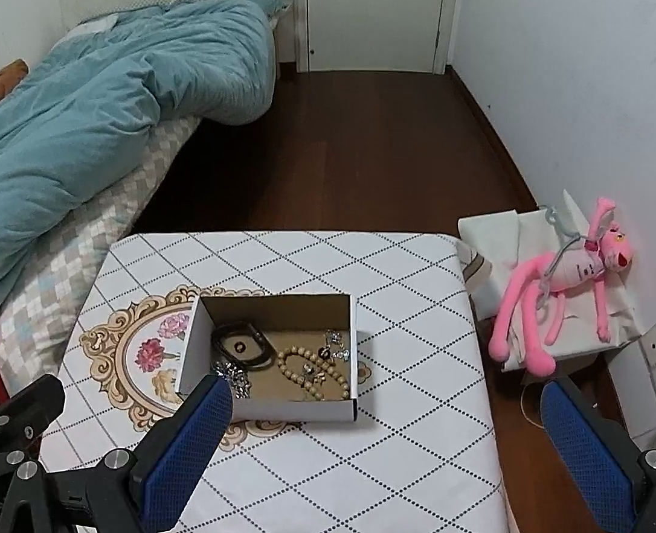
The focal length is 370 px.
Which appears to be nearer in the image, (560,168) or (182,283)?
(182,283)

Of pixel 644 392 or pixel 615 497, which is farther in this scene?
pixel 644 392

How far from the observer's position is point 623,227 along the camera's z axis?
66.1 cm

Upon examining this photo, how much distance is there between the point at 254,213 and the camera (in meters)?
1.280

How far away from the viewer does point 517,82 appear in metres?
1.167

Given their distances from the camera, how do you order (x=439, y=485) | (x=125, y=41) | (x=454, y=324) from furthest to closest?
1. (x=125, y=41)
2. (x=454, y=324)
3. (x=439, y=485)

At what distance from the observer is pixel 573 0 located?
0.677m

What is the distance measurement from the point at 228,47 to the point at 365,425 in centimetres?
125.5

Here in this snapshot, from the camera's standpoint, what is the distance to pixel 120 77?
62.1cm

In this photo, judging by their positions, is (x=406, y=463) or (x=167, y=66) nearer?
(x=406, y=463)

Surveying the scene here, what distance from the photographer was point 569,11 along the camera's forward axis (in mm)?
712

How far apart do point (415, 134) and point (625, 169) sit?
1.064m

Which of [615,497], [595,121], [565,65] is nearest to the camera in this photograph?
[615,497]

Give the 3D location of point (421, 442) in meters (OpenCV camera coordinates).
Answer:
(0.094, 0.187, 0.354)

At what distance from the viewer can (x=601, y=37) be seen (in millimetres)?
610

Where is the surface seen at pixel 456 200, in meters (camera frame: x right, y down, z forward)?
(0.465, -0.243, 1.286)

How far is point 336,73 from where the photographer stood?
212.4cm

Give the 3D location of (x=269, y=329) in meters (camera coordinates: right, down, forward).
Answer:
(-0.073, 0.077, 0.449)

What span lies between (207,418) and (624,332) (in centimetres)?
90.2

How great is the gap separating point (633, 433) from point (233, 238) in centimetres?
94.7

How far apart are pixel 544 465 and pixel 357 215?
95.3 centimetres

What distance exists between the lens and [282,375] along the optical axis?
0.416 meters

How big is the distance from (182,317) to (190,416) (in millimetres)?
421
